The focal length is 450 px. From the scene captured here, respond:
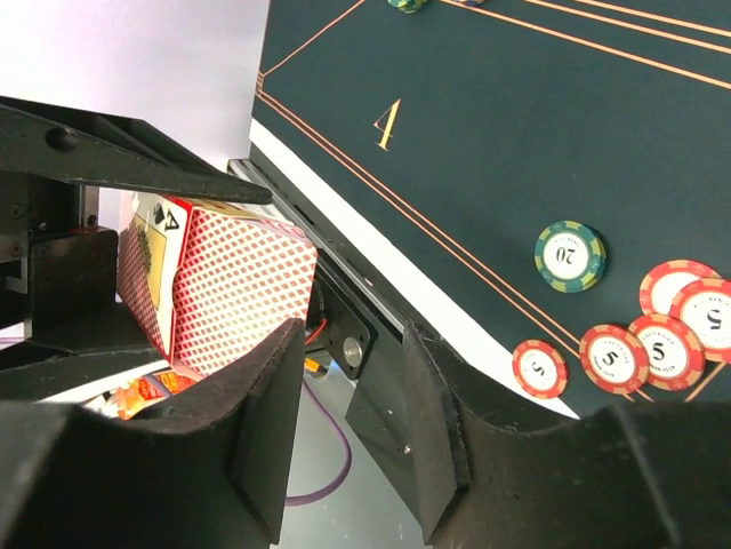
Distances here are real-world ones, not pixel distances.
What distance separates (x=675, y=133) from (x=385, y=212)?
23.0 centimetres

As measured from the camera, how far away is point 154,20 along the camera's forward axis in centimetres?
51.4

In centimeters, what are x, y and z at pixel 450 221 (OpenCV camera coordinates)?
(6.7, -4.0, 34.7)

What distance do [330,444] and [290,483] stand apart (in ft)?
0.480

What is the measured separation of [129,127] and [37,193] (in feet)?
0.160

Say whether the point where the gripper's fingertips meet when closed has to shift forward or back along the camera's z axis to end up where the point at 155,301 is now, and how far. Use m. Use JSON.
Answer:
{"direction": "forward", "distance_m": 0.036}

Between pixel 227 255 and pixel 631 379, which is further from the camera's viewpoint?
pixel 631 379

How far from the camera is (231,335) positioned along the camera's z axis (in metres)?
0.158

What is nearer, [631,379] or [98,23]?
[631,379]

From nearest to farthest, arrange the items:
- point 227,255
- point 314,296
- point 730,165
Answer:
point 227,255, point 730,165, point 314,296

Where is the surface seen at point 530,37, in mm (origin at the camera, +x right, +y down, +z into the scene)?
(105, -147, 278)

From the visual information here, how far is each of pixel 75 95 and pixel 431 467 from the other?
0.602 meters

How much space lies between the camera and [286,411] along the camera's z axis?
0.110 meters

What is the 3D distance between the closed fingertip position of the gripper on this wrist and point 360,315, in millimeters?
298

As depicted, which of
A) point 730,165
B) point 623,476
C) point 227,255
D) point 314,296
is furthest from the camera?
point 314,296

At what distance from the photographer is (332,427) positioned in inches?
19.58

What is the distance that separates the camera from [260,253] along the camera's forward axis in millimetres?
147

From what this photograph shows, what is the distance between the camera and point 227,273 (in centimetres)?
15.5

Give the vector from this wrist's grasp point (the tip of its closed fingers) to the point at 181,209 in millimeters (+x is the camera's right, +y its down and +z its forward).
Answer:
(-65, -42, 17)

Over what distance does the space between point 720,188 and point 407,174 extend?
21.8 cm

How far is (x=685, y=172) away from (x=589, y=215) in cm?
5.2

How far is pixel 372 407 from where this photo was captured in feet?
1.476

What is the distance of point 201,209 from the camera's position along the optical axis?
0.159 meters

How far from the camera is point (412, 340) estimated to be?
0.414ft

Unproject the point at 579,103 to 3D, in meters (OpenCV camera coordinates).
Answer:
(0.126, -0.098, 0.259)

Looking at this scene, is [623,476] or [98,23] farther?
[98,23]

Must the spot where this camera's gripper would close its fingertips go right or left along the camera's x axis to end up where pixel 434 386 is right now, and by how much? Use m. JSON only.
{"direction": "right", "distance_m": 0.017}
